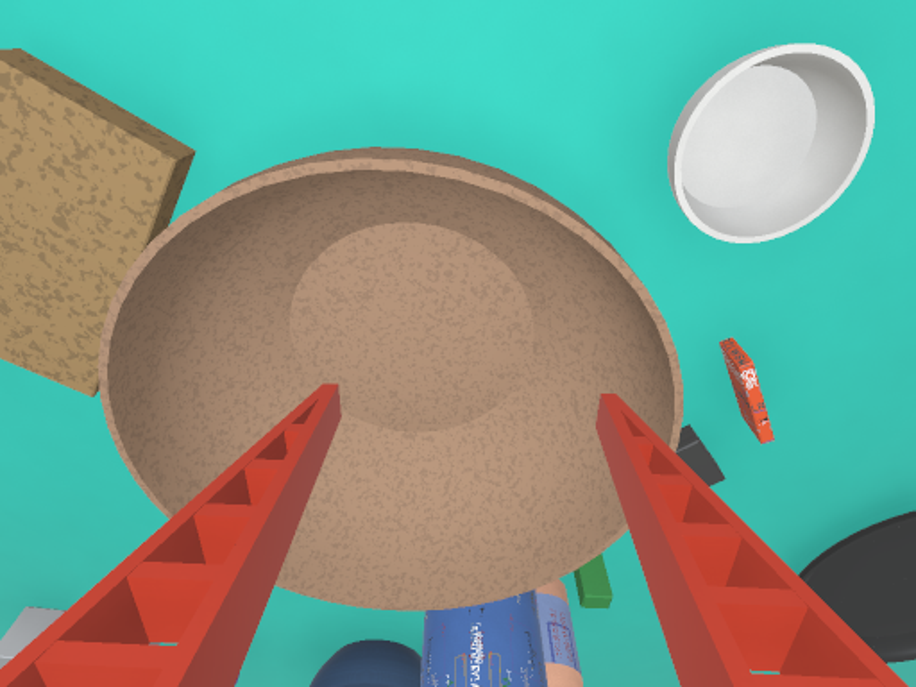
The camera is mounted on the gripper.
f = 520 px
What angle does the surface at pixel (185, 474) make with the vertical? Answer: 7°.
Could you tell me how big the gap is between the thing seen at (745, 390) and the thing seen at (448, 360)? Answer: 6.1 cm.
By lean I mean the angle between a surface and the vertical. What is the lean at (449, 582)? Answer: 4°.
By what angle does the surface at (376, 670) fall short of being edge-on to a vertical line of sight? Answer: 10°.
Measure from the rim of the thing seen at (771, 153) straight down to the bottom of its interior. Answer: 2.1 cm.
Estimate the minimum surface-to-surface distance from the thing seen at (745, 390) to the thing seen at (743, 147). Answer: 6.0 cm.
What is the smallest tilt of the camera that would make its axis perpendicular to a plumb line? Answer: 58°.
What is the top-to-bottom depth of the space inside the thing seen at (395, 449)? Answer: 7.5 cm.
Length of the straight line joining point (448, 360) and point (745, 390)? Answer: 14.3 cm.
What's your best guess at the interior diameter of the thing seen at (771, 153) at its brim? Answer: 6.4 cm.
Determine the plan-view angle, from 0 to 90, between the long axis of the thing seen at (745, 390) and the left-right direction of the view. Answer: 62°.
